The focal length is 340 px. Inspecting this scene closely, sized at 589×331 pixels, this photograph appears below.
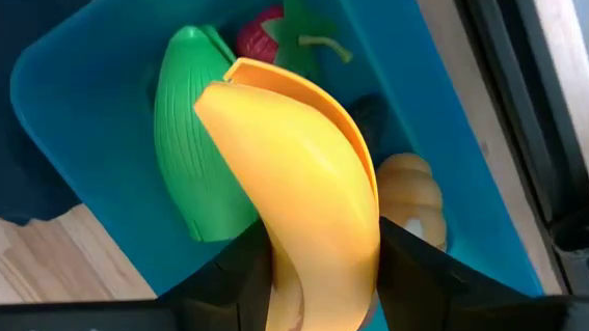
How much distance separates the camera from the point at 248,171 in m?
0.076

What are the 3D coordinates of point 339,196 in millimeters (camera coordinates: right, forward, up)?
(10, 75, -7)

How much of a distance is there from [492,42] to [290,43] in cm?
8.7

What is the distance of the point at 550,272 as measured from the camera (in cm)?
18.8

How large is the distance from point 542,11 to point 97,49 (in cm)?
18.0

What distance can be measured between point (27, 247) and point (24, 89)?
14.4cm

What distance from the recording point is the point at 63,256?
204 millimetres

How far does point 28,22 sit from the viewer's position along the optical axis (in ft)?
0.458

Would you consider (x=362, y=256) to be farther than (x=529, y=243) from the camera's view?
No

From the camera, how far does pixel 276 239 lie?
8.5cm

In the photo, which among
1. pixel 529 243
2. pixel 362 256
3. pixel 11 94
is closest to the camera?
pixel 362 256

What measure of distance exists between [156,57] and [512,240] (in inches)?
6.46

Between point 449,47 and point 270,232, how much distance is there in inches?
5.09

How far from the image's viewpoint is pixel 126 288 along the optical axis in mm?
208

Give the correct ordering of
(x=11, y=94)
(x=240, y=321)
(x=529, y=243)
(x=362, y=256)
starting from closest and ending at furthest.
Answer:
1. (x=240, y=321)
2. (x=362, y=256)
3. (x=11, y=94)
4. (x=529, y=243)

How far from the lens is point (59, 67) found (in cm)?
11.7

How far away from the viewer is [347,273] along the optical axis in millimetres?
84

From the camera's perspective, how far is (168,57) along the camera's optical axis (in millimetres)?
137

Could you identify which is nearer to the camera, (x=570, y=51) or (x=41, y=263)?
(x=570, y=51)

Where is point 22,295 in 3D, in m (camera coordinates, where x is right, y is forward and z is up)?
(-0.177, 0.213, -0.085)

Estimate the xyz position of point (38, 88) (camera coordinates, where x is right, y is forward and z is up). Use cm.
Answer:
(-8.7, 11.3, 2.6)

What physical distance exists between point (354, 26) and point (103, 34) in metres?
0.103

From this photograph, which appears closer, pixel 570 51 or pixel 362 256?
pixel 362 256
